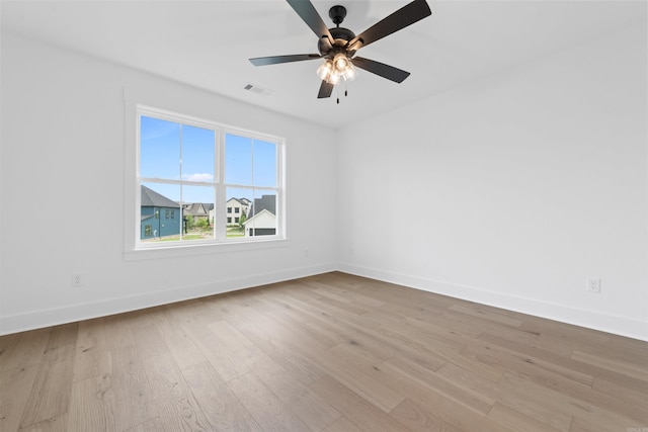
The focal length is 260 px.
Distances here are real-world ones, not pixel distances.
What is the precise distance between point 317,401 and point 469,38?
3215mm

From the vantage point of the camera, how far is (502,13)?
215cm

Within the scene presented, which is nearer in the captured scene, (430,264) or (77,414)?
(77,414)

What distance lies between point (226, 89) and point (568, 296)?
14.8ft

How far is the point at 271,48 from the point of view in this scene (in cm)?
257

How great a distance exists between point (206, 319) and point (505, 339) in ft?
9.24

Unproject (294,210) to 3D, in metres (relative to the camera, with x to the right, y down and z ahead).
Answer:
(-0.51, -0.09, 4.44)

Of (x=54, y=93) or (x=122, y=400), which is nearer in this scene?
(x=122, y=400)

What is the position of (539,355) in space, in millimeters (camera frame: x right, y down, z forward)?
(1653, 1073, 2002)

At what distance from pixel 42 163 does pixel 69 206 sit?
0.45 m

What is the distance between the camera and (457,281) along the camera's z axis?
11.1 feet

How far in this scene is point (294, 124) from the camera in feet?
14.5

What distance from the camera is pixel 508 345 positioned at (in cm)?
216

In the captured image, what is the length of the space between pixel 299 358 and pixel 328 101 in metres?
3.30

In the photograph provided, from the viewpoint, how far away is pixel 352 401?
1.52m

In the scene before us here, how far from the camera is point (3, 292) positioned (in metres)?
2.32

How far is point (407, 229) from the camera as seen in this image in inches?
156

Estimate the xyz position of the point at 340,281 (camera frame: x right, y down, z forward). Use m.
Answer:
(0.27, 1.05, 4.16)

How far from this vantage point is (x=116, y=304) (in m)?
2.81

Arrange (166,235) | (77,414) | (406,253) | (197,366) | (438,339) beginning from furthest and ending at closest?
(406,253), (166,235), (438,339), (197,366), (77,414)

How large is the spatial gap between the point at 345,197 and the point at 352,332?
2887mm

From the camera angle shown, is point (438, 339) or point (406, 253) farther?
point (406, 253)

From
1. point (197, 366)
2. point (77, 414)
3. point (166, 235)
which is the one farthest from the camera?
point (166, 235)
